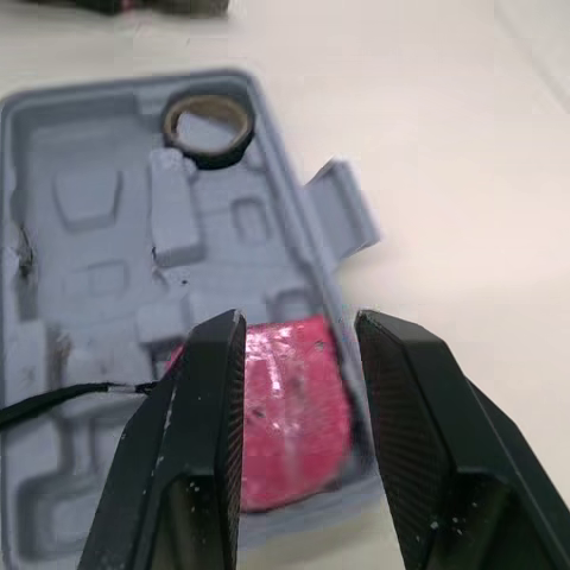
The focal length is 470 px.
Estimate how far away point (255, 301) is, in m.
0.169
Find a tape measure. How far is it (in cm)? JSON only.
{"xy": [290, 404], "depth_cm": 14.8}
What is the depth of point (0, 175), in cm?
18.6
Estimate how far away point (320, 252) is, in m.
0.176
